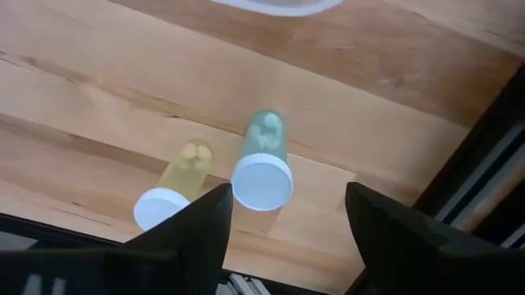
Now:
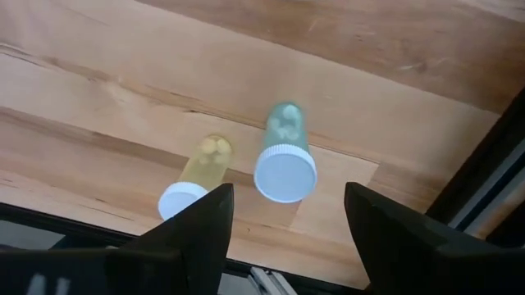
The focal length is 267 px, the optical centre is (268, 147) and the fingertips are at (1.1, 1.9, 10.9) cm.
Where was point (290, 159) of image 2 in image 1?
[267, 169]
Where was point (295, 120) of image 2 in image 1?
[276, 128]
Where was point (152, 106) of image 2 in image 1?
[132, 110]
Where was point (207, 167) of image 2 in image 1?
[186, 173]
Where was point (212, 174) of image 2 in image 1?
[192, 180]
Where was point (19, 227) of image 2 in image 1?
out of view
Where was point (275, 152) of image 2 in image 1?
[252, 160]
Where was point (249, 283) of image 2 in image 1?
[228, 290]
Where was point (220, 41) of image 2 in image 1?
[205, 48]
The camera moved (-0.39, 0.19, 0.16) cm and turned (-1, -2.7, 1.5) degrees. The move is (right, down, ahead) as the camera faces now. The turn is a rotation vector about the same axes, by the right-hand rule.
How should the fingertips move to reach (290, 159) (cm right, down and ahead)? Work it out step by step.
Same point in image 1: (267, 169)
Lens distortion: small, but the point shifts too little to triangulate reliably
Estimated depth: about 10.6 cm
Right of the camera = (x - centre x) * depth / focal length = (290 - 268) * 10.6 / 267 = 0.9 cm
Down from the camera = (y - centre y) * depth / focal length = (159 - 147) * 10.6 / 267 = 0.5 cm
From the fingertips = (right, down, depth) - fingertips = (0.9, 0.5, 10.6) - (1.1, 1.9, 10.9) = (-0.2, -1.4, -0.3) cm
Between the fingers? maybe
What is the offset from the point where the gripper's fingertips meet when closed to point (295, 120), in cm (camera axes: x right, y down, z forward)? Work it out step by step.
Same point in image 1: (276, 128)
Lens distortion: small
Corrected for the turn = (276, 128) rotated by (1, 2.7, -1.5) degrees = (288, 123)
Shift in x = 288 - 295 = -7 px, too small to triangulate
Estimated depth: about 14.8 cm
Right of the camera = (x - centre x) * depth / focal length = (295 - 268) * 14.8 / 267 = 1.5 cm
Down from the camera = (y - centre y) * depth / focal length = (120 - 147) * 14.8 / 267 = -1.5 cm
From the fingertips = (right, down, depth) - fingertips = (1.5, -1.5, 14.8) - (1.1, 1.9, 10.9) = (0.4, -3.4, 3.9) cm
Between the fingers? no
